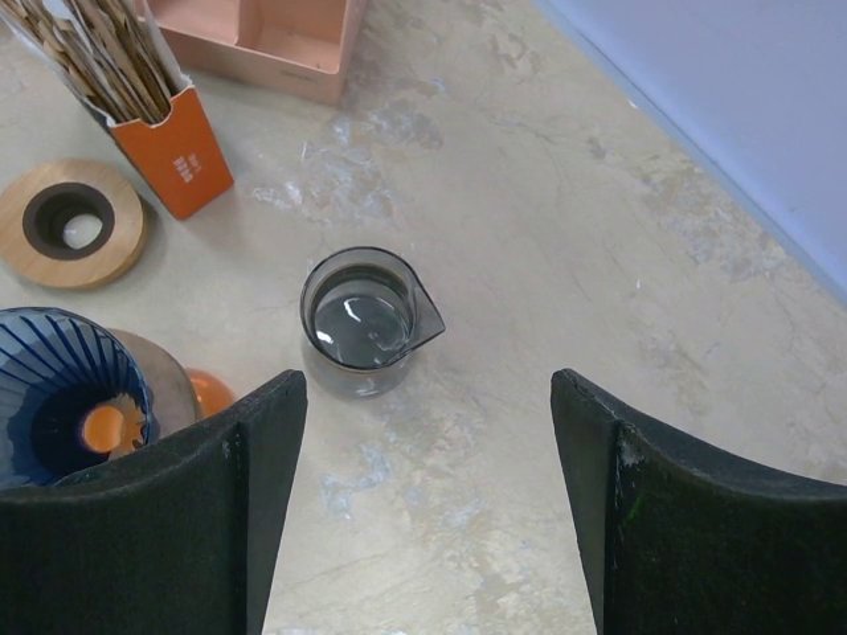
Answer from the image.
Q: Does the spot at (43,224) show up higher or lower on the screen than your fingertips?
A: higher
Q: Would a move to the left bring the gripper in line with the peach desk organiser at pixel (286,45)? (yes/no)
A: yes
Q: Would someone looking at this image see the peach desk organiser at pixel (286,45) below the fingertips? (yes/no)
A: no
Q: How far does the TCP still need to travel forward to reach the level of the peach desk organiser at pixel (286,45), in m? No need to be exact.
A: about 0.40 m
